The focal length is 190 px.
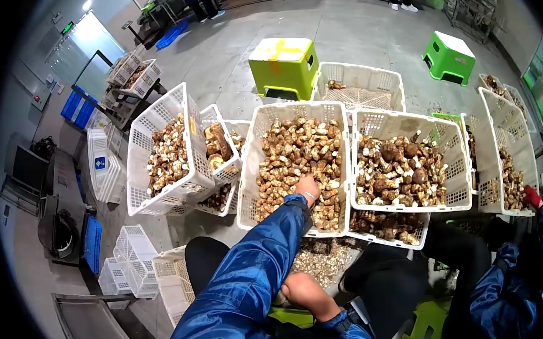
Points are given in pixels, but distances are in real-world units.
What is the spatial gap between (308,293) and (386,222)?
1.507 ft

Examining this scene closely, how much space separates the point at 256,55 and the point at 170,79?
5.102ft

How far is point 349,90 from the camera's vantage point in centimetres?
107.9

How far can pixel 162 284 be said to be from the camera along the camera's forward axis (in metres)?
0.82

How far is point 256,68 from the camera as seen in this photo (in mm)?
1014

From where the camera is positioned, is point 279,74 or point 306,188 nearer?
point 306,188

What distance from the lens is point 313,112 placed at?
2.429ft

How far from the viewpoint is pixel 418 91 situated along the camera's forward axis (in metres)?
0.95

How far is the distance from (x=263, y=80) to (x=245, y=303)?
46.27 inches

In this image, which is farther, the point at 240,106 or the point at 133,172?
the point at 240,106

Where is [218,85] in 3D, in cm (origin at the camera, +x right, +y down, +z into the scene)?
(-46.2, -70.6, 147.2)

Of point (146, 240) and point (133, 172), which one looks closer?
point (133, 172)

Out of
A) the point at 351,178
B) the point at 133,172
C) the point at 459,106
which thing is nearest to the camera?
the point at 351,178

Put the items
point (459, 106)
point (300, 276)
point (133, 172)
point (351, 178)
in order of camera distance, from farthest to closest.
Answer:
1. point (459, 106)
2. point (133, 172)
3. point (351, 178)
4. point (300, 276)

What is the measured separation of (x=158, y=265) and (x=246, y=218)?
0.76m

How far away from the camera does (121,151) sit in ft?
5.97

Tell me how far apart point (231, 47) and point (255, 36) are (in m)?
0.29

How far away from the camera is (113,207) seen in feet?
4.58

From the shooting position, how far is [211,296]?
20.3 centimetres

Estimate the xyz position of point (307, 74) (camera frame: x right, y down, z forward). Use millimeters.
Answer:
(190, -526, 952)

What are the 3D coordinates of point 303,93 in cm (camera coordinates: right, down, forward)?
(18.0, -44.3, 104.5)

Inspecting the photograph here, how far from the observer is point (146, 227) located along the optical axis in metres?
1.25

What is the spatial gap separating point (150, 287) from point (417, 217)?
5.254ft
